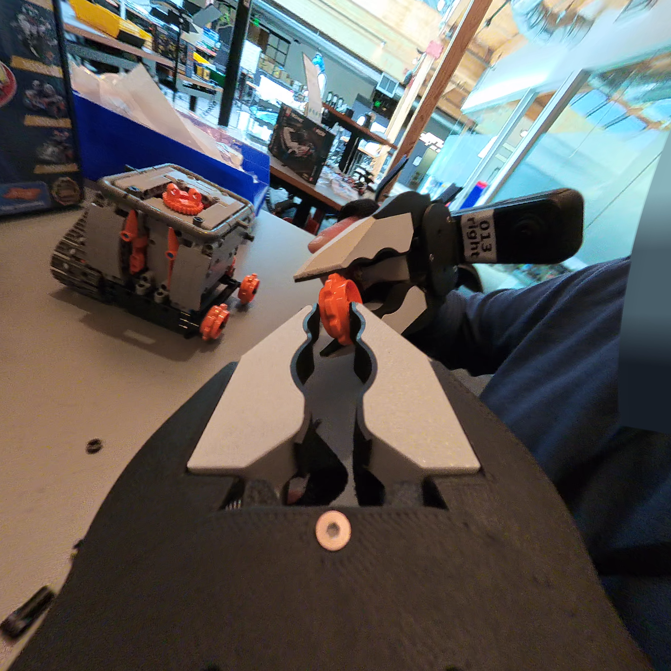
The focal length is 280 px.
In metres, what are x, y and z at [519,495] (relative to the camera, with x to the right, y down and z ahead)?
(0.038, 0.033, 0.058)

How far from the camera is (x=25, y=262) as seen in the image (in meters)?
0.26

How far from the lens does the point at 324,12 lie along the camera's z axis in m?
4.80

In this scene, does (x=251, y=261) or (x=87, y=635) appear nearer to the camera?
(x=87, y=635)

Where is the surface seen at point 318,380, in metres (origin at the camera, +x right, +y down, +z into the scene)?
(-0.018, 0.050, 0.310)

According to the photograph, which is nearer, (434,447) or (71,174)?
(434,447)

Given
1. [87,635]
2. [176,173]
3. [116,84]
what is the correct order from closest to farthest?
[87,635] < [176,173] < [116,84]

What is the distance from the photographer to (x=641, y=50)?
2.31 m

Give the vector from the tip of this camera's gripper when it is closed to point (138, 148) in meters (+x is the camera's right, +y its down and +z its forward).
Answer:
(-0.265, -0.237, 0.228)

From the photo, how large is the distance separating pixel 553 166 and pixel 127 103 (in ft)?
15.23

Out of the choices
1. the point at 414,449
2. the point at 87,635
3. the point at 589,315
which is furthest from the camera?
the point at 589,315

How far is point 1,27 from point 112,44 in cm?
230.0

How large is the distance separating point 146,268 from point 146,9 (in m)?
6.21

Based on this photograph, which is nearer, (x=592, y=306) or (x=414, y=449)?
(x=414, y=449)

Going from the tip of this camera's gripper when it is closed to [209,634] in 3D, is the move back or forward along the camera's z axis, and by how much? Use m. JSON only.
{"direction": "back", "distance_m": 0.113}

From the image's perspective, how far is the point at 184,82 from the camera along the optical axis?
2.45 meters

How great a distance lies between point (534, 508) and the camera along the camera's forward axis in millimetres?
56

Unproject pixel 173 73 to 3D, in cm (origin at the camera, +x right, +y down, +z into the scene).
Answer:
(-129.0, -208.4, 224.2)

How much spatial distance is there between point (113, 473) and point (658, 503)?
0.34m

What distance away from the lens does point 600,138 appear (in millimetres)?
3184

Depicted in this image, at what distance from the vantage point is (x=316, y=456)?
229mm

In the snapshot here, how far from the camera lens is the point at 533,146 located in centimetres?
354.1

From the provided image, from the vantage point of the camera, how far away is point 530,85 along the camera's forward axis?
3.64 metres

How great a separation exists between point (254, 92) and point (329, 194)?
4243 mm

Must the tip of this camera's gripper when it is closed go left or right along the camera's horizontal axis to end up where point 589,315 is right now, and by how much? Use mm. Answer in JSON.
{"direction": "right", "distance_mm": 249}

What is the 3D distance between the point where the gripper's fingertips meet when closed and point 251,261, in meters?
0.33

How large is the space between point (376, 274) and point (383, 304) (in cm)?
3.7
